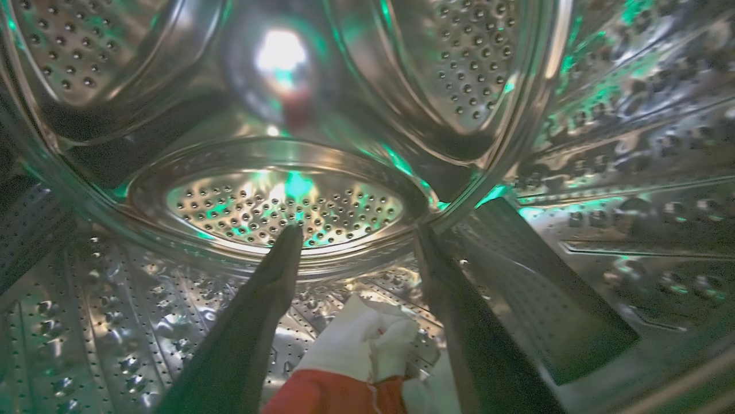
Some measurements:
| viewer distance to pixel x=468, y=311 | 6.5 cm |
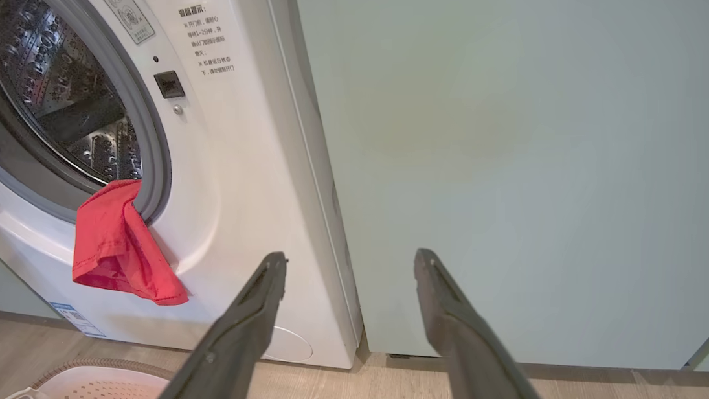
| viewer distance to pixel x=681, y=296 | 31.6 cm |
